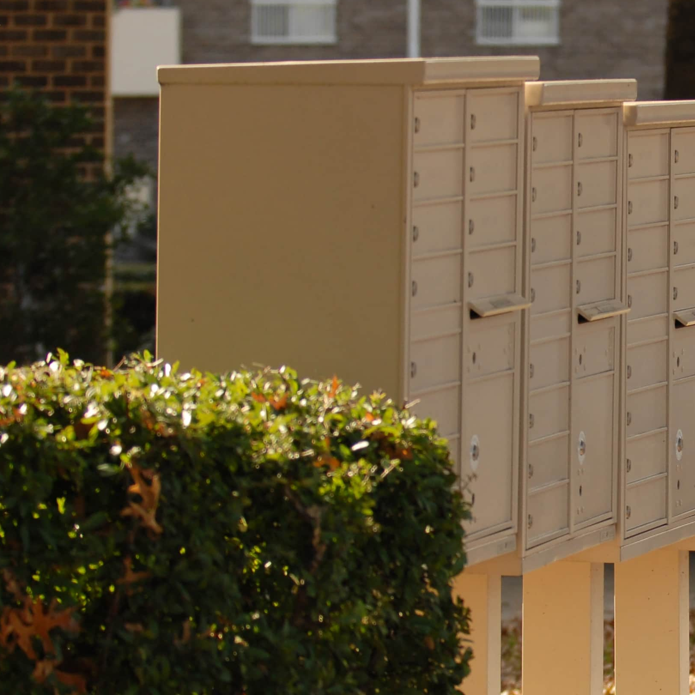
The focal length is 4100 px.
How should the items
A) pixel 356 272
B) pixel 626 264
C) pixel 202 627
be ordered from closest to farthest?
pixel 202 627, pixel 356 272, pixel 626 264

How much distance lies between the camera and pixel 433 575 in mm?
9021

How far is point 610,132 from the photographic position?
11.3m

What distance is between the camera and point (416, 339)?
9720 mm

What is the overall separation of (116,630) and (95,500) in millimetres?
274

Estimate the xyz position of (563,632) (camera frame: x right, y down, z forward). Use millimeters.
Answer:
(637, 841, 12069)

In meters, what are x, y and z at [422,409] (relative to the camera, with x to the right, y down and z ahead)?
(0.18, 0.15, 9.80)

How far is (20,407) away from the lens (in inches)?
326

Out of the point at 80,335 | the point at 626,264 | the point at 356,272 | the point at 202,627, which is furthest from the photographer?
the point at 80,335

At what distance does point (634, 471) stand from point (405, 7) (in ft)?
170

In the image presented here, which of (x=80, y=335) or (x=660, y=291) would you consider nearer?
(x=660, y=291)

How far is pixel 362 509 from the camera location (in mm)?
8559

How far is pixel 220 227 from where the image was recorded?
398 inches

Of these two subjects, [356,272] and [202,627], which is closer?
[202,627]

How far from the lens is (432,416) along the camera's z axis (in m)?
9.85

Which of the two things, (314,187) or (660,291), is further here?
(660,291)

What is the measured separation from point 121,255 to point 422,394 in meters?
51.9

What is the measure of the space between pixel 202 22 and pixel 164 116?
53.6 meters

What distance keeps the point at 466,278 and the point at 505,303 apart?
25cm

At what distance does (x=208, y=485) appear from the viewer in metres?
8.25

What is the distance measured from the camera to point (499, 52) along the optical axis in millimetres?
61998

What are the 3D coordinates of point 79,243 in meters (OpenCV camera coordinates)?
(-1.55, -0.60, 23.70)

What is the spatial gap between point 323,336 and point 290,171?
409 millimetres
